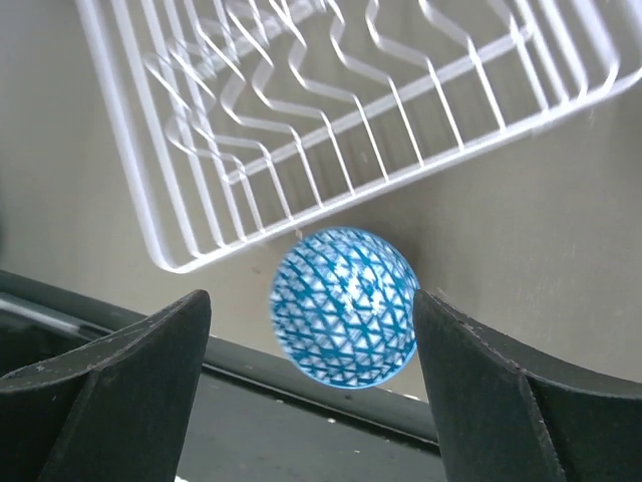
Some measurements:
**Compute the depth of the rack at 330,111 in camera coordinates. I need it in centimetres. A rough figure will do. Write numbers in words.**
thirty-five centimetres

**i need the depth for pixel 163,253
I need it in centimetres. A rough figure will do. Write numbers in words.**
forty-two centimetres

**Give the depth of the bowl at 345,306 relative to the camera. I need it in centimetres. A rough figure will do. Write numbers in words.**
twenty-six centimetres

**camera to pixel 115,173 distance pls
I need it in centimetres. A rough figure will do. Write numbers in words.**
forty-four centimetres

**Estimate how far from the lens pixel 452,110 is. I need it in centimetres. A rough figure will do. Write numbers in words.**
thirty-one centimetres

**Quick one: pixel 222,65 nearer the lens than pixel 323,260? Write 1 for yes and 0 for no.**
0

